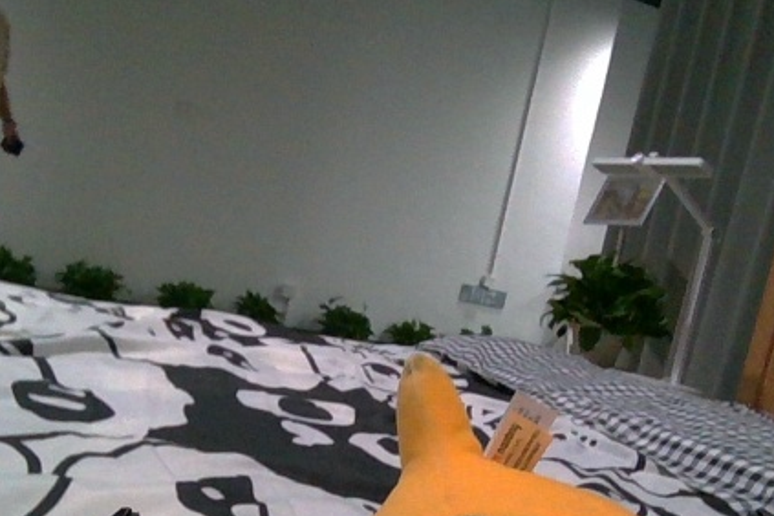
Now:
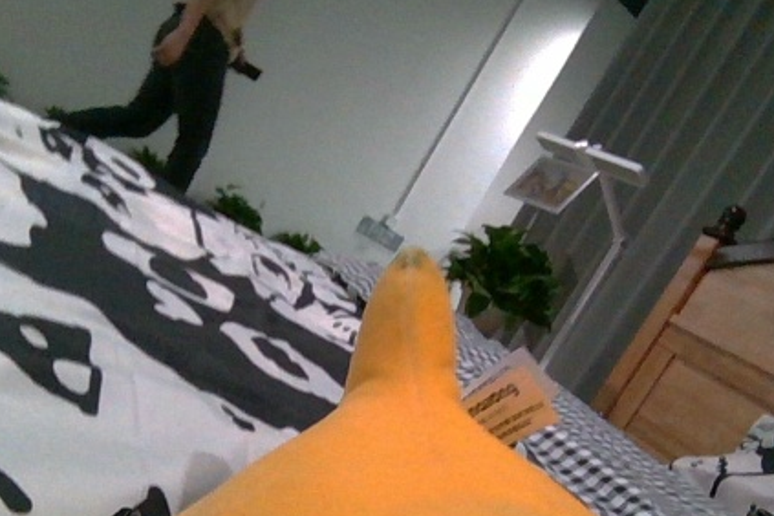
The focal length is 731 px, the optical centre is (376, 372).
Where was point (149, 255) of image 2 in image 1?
[276, 397]
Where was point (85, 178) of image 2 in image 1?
[209, 349]
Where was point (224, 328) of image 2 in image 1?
[352, 440]
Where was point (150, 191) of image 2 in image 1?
[263, 338]
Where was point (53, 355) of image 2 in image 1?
[229, 502]
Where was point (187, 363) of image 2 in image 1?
[328, 478]
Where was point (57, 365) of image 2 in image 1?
[234, 508]
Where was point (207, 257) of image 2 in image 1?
[325, 381]
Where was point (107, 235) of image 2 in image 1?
[239, 392]
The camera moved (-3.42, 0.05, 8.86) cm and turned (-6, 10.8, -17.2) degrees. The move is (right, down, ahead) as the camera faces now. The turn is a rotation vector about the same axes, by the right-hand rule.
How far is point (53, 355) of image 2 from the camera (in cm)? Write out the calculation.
In image 1: (229, 502)
Lens distortion: small
With the camera's turn undone = (229, 502) rotated by (6, -10.8, 17.2) degrees = (60, 358)
Parallax in x = 60 - 53 = 7 px, too small to triangulate
Depth ≈ 34.0 cm
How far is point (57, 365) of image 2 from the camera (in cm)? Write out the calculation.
In image 1: (234, 508)
Lens distortion: small
With the camera's turn undone = (234, 508) rotated by (6, -10.8, 17.2) degrees = (63, 365)
Parallax in x = 63 - 57 = 6 px, too small to triangulate
Depth ≈ 33.4 cm
